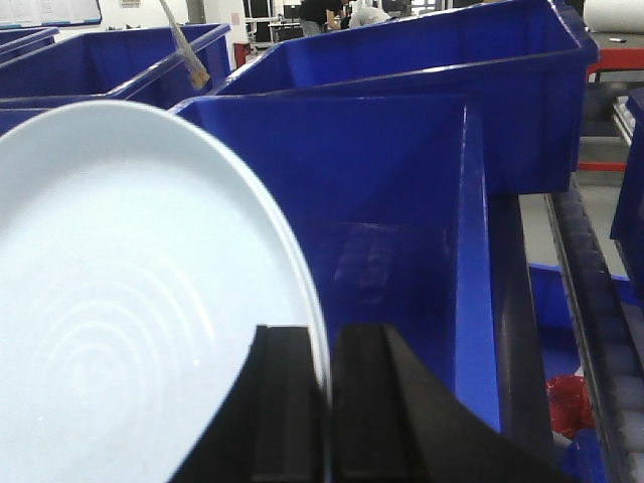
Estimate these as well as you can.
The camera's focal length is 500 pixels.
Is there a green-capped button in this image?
No.

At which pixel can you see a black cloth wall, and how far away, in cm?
Not in frame.

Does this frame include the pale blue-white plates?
Yes.

